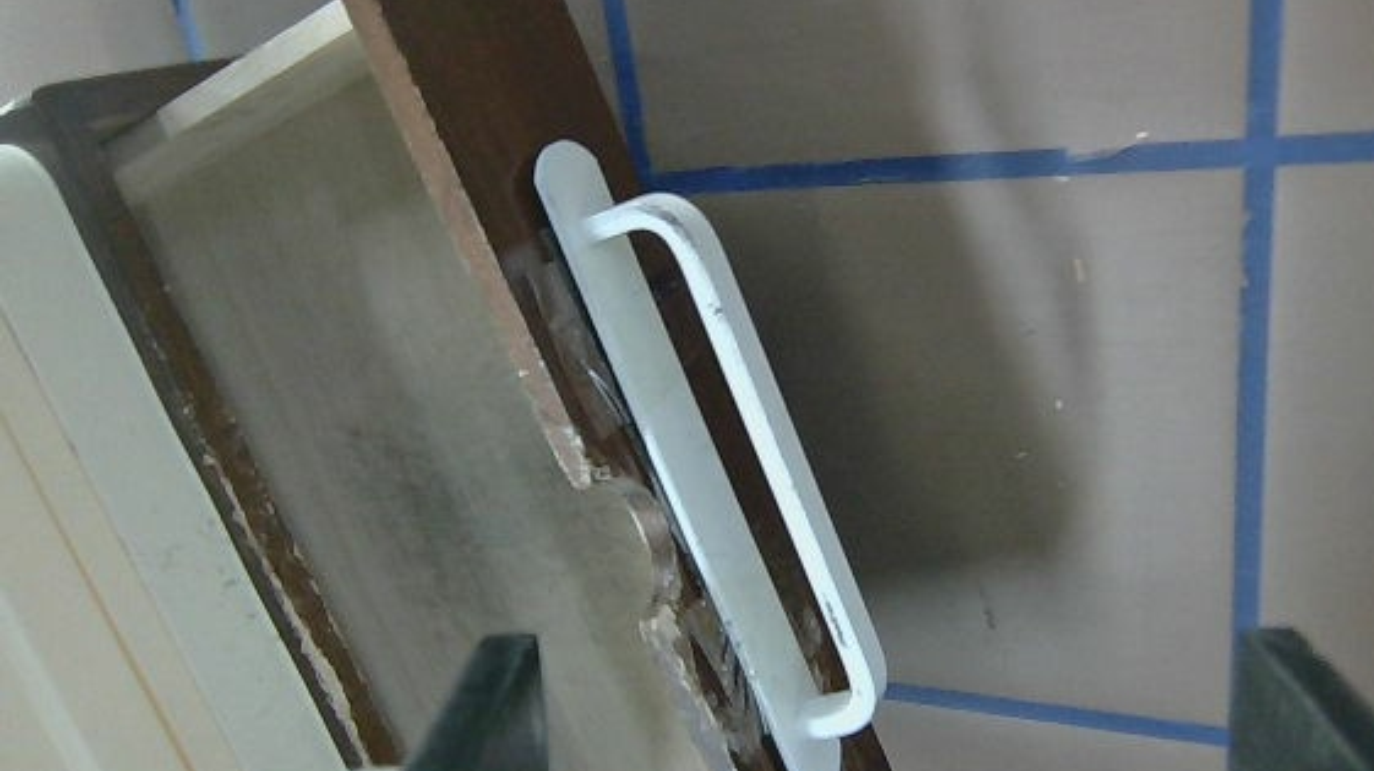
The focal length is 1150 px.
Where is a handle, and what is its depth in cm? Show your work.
Position in the image: (809, 720)
Edge pixels: (623, 203), (846, 735)
Size in the image = √((846 - 623)² + (735 - 203)²) = 577 px
Physical size ≈ 16.3 cm
Distance from the camera = focal length · physical size / size in the image = 1150 · 16.3 / 577 = 32.5 cm
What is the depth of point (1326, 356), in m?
0.395
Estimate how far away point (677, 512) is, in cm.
31.5
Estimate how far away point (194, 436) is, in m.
0.326
